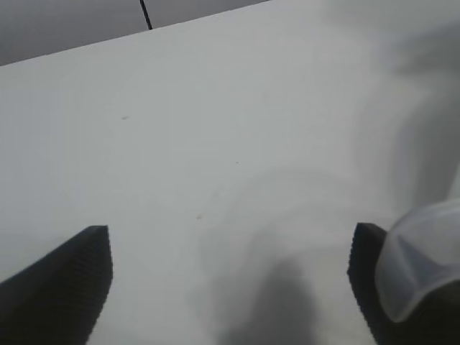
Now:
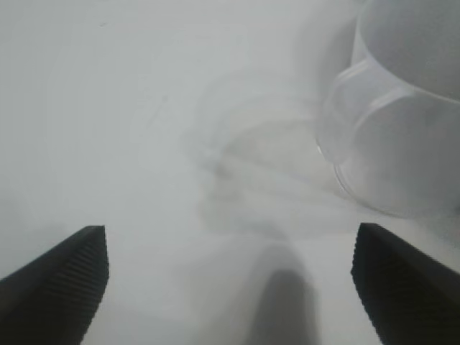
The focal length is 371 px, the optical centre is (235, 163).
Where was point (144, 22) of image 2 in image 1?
[171, 117]
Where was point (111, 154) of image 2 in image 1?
[131, 301]
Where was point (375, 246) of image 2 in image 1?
on the gripper
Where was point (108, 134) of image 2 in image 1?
[127, 270]
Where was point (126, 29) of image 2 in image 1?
[151, 126]
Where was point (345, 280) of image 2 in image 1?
out of view
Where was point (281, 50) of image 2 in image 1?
[335, 155]
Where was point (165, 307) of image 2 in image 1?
out of view
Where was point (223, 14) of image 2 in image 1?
[261, 108]
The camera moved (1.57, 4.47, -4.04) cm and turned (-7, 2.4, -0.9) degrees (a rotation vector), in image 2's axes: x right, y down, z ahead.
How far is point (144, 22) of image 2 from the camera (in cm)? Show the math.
Match in image 1: (171, 117)
Lens distortion: small
With the camera's turn undone = (171, 117) rotated by (7, -2.4, 0.9) degrees = (154, 68)
Shift in y = 68 − 22 = 46 px
Pixels from centre = 68 − 163 = -95 px
Depth = (focal length × move down − pixels from centre × move ahead) ÷ shift = (371 × 4.47 − (-95) × (-4.04)) ÷ 46 = (1658.37 − 383.8) ÷ 46 = 1274.57 ÷ 46 = 27.7 cm
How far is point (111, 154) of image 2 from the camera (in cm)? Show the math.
Match in image 1: (131, 301)
Lens distortion: small
With the camera's turn undone = (131, 301) rotated by (7, -2.4, 0.9) degrees = (116, 251)
Shift in y = 251 − 154 = 97 px
Pixels from centre = 251 − 163 = 88 px
Depth = (focal length × move down − pixels from centre × move ahead) ÷ shift = (371 × 4.47 − 88 × (-4.04)) ÷ 97 = (1658.37 − (-355.52)) ÷ 97 = 2013.89 ÷ 97 = 20.8 cm
